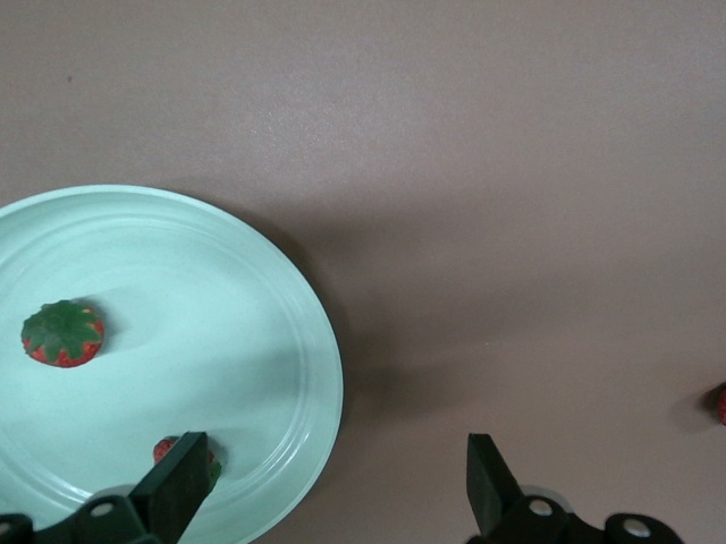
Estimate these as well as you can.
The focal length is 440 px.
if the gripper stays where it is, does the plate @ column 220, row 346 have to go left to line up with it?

no

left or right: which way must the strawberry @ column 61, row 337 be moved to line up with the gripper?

right

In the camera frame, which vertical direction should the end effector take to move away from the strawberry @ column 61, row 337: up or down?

down

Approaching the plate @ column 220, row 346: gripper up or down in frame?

up

